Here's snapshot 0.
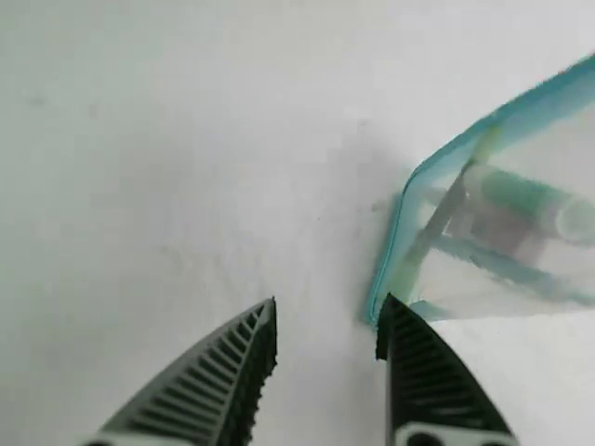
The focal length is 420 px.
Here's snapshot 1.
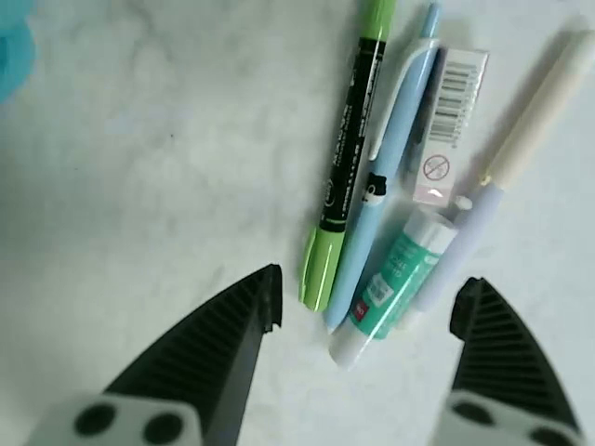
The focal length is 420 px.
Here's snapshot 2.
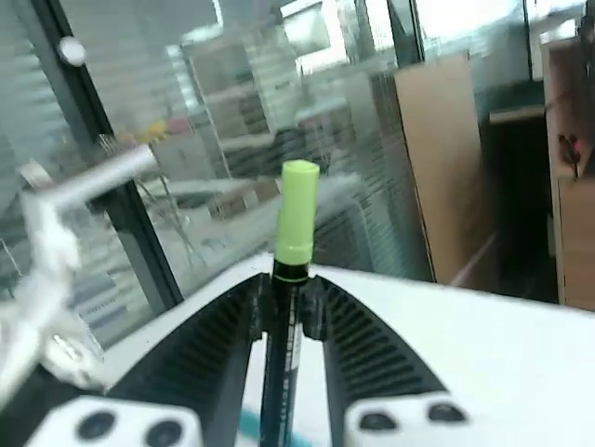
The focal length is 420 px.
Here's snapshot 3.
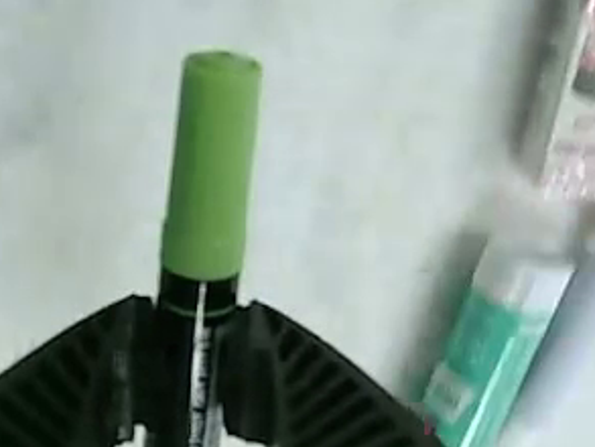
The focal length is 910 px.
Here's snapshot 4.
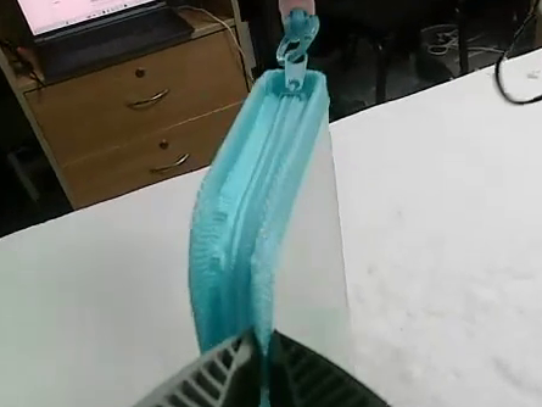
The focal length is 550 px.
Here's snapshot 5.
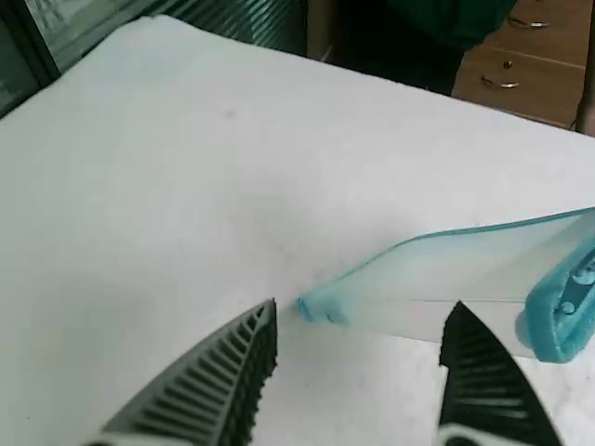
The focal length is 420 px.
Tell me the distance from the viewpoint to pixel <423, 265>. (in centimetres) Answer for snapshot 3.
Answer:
22.0 centimetres
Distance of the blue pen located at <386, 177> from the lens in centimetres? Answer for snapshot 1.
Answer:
17.9 centimetres
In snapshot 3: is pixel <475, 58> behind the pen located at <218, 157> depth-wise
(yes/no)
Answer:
yes
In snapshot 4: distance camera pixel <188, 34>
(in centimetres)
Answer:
135.5 centimetres
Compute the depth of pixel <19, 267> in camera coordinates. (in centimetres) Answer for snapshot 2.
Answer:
60.5 centimetres
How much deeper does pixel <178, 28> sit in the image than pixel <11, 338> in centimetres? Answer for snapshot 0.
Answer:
12.8 centimetres
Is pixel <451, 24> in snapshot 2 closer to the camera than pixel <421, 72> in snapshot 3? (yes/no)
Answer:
no
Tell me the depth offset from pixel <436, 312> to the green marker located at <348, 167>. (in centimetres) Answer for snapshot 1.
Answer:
-3.0 centimetres
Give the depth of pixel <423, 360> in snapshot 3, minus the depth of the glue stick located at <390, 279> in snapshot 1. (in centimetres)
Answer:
4.2 centimetres
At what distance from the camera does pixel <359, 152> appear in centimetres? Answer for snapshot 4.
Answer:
60.0 centimetres
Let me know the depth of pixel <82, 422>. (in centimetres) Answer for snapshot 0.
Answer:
27.2 centimetres
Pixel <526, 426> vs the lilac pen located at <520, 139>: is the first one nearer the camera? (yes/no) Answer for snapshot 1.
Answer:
yes
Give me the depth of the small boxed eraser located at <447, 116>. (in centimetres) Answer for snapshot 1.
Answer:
17.3 centimetres
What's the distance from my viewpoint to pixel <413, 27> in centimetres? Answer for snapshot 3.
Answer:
19.9 centimetres
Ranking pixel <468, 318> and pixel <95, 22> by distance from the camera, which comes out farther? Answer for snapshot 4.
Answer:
pixel <95, 22>
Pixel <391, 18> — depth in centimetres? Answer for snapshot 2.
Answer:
117.1 centimetres
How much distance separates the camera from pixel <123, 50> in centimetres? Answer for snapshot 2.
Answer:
67.2 centimetres
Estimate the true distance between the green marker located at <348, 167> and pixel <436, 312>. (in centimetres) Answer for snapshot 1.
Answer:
8.6 centimetres
